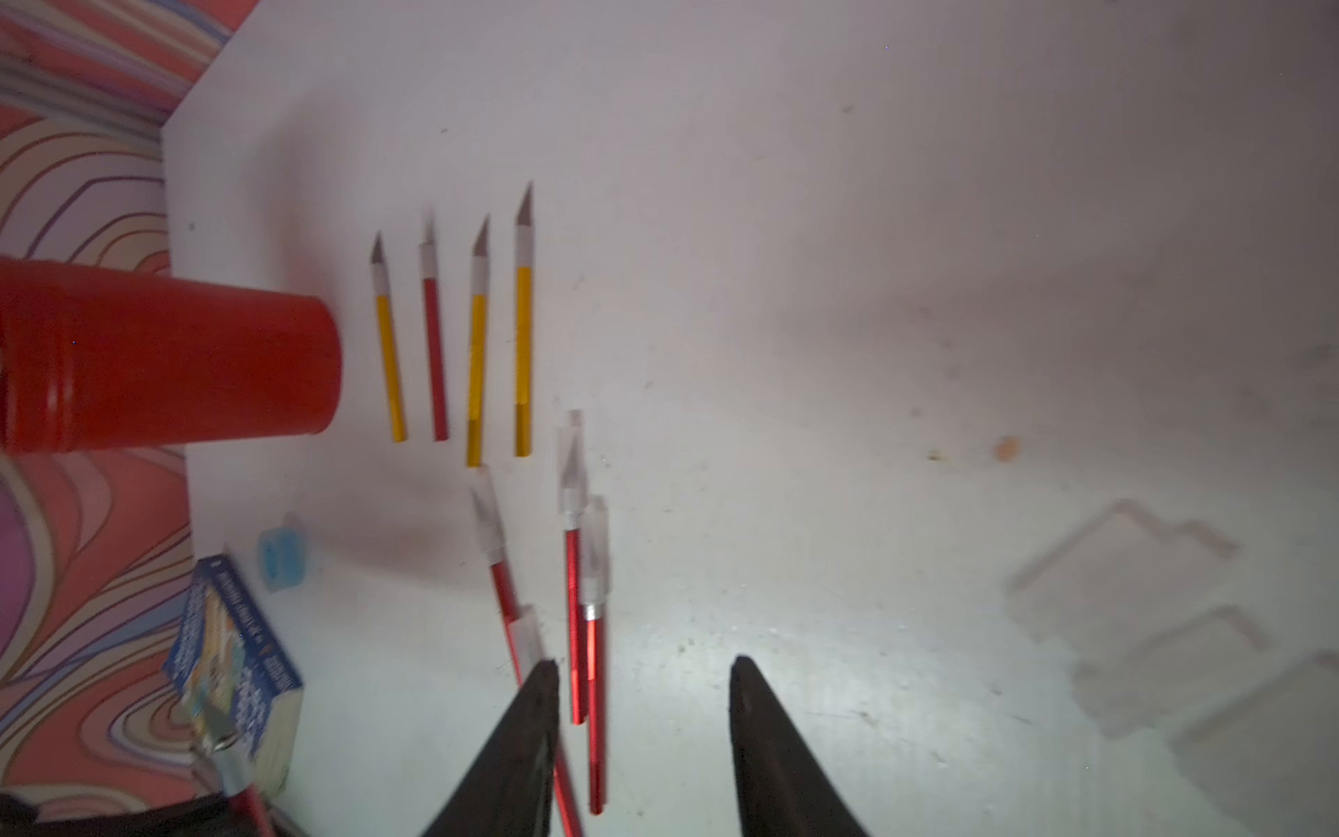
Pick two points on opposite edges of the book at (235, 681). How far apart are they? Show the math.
Actual size ≈ 20.4 cm
Edges: (187, 600), (287, 770)
Size in the image = sqrt((287 - 187)^2 + (770 - 600)^2) = 197 px
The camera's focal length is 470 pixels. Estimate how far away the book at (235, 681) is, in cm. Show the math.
Distance = focal length * actual size / size in the image = 470 * 20.4 / 197 = 48.7 cm
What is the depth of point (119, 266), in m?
0.574
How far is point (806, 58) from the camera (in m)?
0.176
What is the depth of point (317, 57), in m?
0.363
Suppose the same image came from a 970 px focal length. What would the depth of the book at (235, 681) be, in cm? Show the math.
Distance = focal length * actual size / size in the image = 970 * 20.4 / 197 = 100.4 cm
